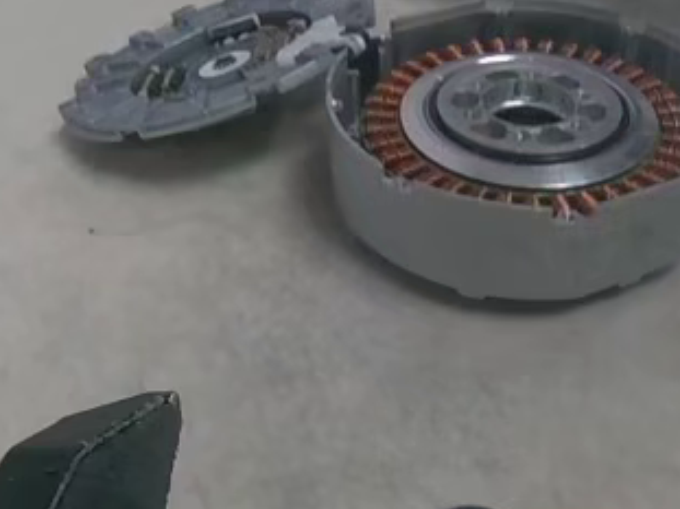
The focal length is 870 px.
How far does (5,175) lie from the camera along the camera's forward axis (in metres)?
0.234

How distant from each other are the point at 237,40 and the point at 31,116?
63 millimetres

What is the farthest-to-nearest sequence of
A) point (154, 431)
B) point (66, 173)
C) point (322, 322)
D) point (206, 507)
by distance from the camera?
point (66, 173)
point (322, 322)
point (206, 507)
point (154, 431)

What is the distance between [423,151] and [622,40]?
0.069 metres

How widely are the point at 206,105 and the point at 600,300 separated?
4.02 inches

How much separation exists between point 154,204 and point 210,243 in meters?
0.023

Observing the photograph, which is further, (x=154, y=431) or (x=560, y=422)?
(x=560, y=422)

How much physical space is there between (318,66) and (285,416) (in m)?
0.090

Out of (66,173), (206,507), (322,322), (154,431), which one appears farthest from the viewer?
(66,173)

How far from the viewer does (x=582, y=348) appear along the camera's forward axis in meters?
0.173

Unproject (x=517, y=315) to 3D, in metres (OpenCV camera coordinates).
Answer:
(0.037, 0.013, 0.181)

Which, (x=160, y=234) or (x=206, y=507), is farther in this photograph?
(x=160, y=234)

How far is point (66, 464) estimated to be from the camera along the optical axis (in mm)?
74

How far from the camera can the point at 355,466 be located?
0.153 metres

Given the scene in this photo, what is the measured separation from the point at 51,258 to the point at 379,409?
91mm

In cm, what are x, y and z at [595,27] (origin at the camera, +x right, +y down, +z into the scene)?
(6.5, -5.8, 22.5)

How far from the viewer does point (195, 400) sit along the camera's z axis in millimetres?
168

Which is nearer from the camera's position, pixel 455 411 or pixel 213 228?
pixel 455 411

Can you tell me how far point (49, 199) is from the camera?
22.4 cm

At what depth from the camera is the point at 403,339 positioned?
7.00 inches

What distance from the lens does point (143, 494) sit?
8.8 cm

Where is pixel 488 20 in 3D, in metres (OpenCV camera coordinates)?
(0.038, -0.060, 0.227)

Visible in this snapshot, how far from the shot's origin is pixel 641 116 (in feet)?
0.642
